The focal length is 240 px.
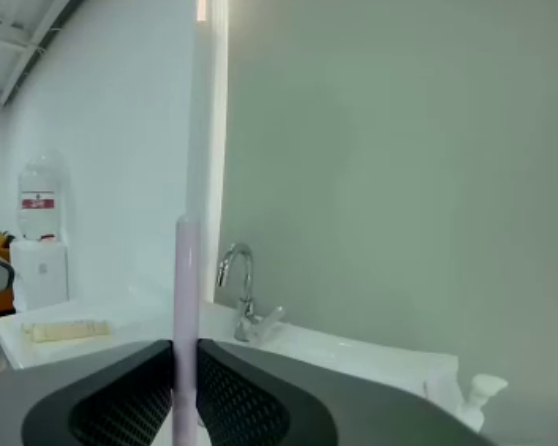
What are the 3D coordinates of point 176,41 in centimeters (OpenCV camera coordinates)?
(-32.1, -67.1, 69.3)

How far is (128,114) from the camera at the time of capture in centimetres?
78.6

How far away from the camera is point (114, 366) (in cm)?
6.6

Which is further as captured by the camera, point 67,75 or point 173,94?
point 67,75

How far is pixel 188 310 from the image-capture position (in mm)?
103

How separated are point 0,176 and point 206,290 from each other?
3.707m

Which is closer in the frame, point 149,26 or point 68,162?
point 149,26

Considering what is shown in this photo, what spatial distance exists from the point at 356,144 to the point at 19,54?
3.386 m

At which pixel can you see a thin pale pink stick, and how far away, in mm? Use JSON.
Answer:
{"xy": [185, 302], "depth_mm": 103}

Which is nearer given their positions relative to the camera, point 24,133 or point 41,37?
point 41,37

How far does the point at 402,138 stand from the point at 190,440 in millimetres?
754

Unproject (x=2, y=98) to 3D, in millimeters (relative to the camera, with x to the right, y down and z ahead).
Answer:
(-3613, -1871, 1601)

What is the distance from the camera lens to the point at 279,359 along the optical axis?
90mm

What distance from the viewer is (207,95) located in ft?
2.483

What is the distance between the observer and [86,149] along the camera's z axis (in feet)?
3.016

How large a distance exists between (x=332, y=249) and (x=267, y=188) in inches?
10.58

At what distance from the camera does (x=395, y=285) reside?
2.174ft

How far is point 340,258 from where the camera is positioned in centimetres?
70.9
